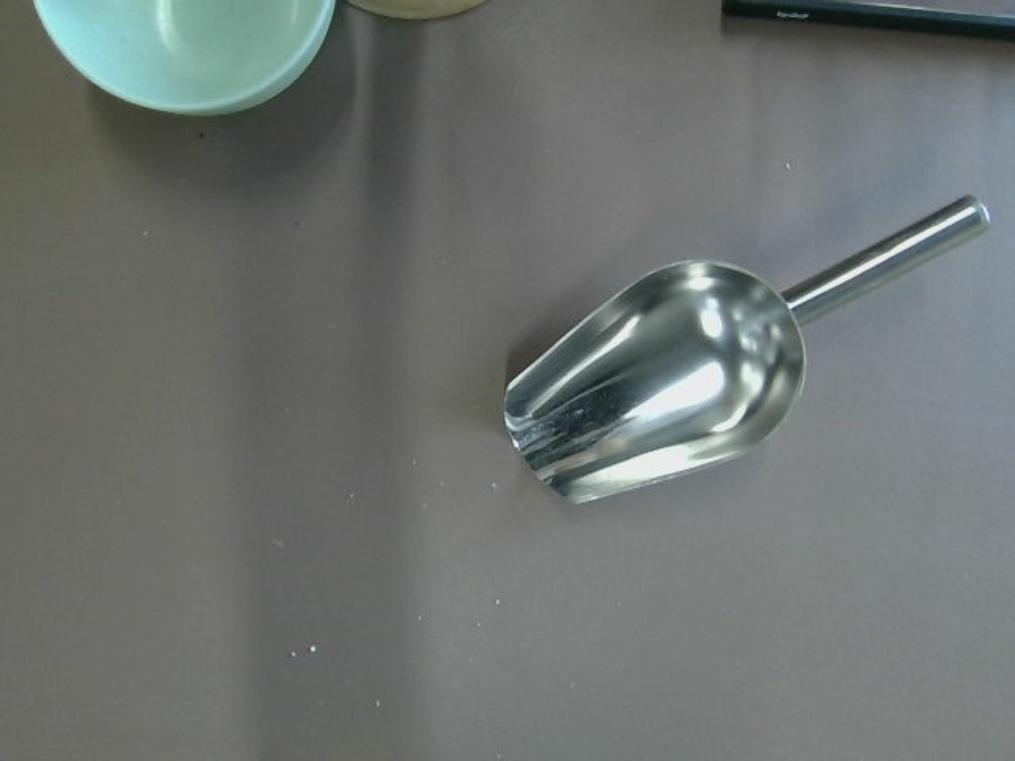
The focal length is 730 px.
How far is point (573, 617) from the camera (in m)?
0.392
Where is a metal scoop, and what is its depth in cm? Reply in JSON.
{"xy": [682, 371], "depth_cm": 35.9}
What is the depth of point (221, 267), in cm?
37.8
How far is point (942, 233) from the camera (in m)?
0.325
